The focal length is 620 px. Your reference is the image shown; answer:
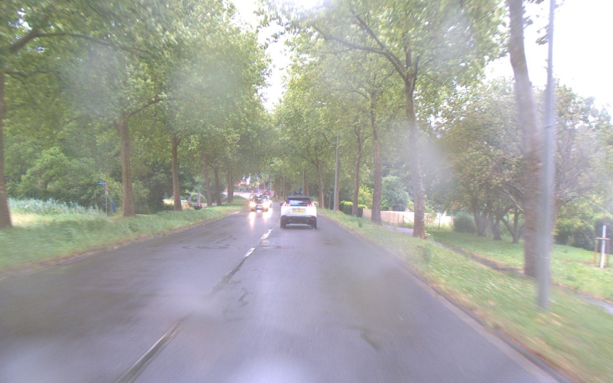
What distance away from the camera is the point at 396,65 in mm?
26995

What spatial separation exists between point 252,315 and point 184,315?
873 millimetres

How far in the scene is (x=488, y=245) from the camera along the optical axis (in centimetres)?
4001

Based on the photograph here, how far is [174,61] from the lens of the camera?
20.4 metres

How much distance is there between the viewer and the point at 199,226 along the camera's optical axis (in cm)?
3170

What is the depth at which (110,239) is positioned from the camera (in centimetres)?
1769

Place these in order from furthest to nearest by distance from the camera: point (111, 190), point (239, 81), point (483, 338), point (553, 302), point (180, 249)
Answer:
point (111, 190) → point (239, 81) → point (180, 249) → point (553, 302) → point (483, 338)

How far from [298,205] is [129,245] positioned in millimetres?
11677

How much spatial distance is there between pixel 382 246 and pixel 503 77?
26894 millimetres

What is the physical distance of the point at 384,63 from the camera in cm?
2720

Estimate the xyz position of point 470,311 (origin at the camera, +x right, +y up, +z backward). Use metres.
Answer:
(2.29, -1.60, -8.58)

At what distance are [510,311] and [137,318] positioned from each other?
4.68 meters

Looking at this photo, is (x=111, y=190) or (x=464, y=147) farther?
(x=111, y=190)

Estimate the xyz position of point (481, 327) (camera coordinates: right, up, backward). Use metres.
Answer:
(2.15, -1.59, -7.54)

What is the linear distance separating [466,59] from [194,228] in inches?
614

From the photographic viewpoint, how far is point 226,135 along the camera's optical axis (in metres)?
46.1

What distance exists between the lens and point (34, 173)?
56.5 meters

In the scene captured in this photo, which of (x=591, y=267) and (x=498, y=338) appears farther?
(x=591, y=267)

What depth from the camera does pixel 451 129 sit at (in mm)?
44956

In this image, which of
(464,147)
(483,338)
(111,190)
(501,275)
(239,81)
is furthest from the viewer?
(111,190)

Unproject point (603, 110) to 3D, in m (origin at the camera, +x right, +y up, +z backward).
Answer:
(31.04, 8.11, -64.02)

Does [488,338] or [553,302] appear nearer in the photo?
[488,338]

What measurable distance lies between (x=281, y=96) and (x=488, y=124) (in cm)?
3059
